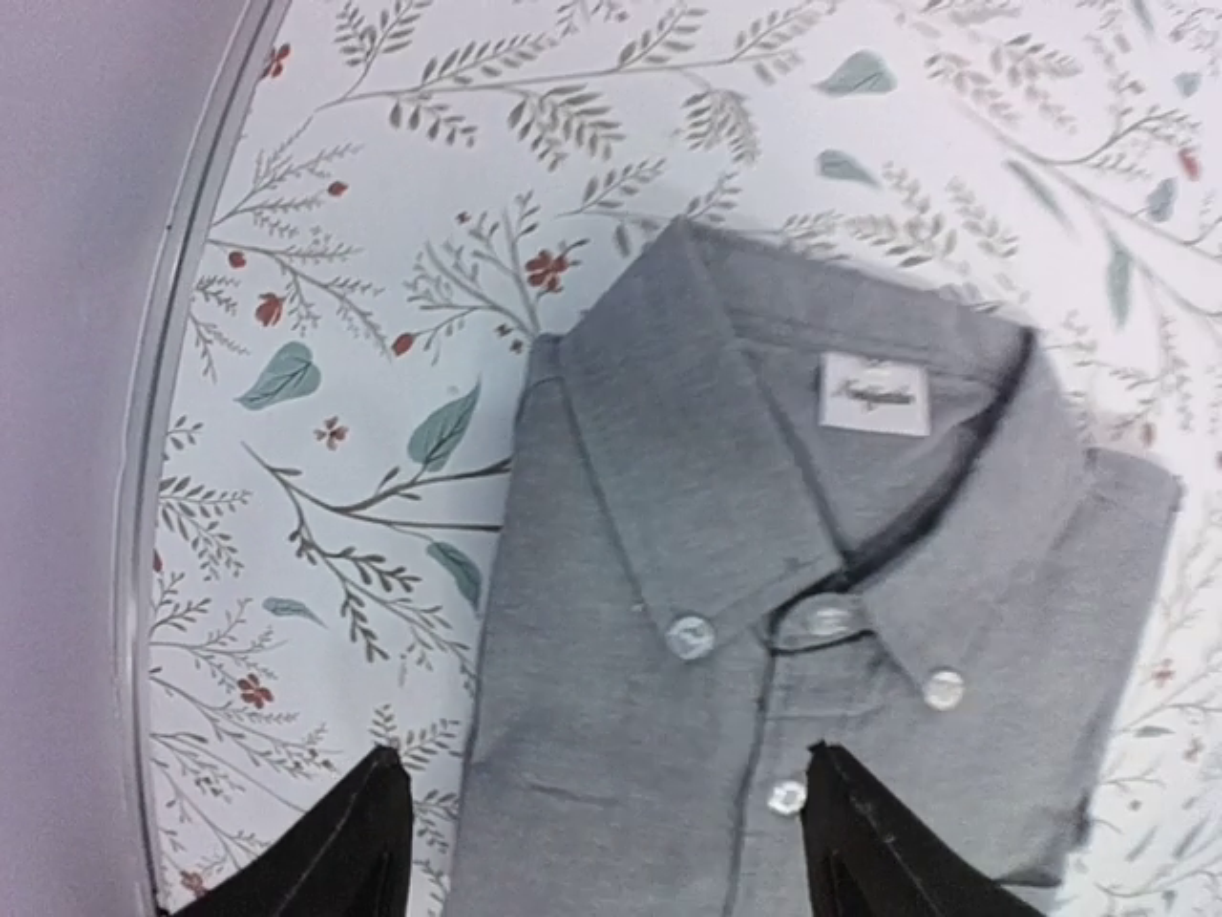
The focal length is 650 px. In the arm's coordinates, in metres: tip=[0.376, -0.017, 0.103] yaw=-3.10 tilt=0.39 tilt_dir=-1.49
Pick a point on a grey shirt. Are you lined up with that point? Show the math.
Grey shirt: at (802, 633)
Going straight down, the gripper lands at: (613, 617)
Offset right in the picture ~ 0.053 m
Offset up in the picture ~ -0.003 m
Picture right, in the arm's axes = (cos(yaw), sin(yaw)) = (cos(-3.10), sin(-3.10)) = (-0.999, -0.042)
Picture up, in the arm's axes = (-sin(yaw), cos(yaw)) = (0.042, -0.999)
Move = offset right * picture right + offset up * picture up = 0.053 * (-0.999, -0.042) + (-0.003) * (0.042, -0.999) = (-0.053, 0.001) m
Goal = tip + move = (0.376, -0.017) + (-0.053, 0.001) = (0.323, -0.016) m
Length of the move = sqrt((-0.053)**2 + 0.001**2) = 0.053 m
Lined up (within 0.02 m)? 0.053 >= 0.02, so no
